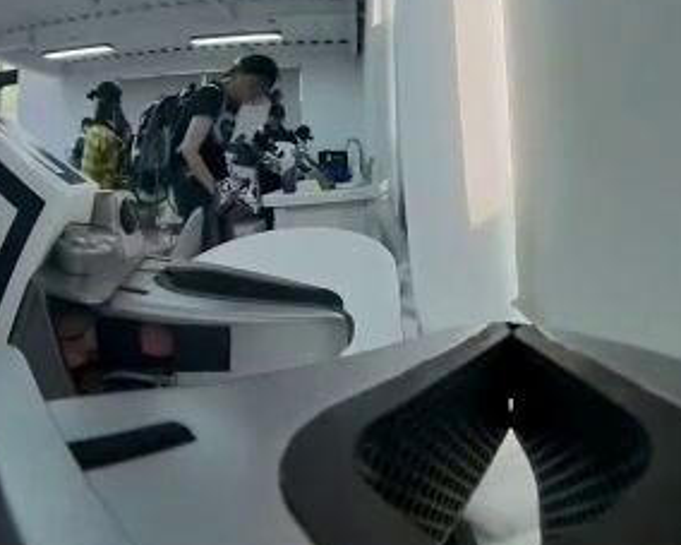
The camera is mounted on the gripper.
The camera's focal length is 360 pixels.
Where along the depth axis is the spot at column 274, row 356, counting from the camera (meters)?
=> 0.157 m
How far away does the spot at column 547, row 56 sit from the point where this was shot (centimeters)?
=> 36.6 cm
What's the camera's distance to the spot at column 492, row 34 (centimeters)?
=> 50.3 cm
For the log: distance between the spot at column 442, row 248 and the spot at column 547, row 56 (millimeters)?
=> 386 mm
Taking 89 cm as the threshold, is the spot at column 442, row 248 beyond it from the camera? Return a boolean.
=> false
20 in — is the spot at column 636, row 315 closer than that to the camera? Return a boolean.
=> true
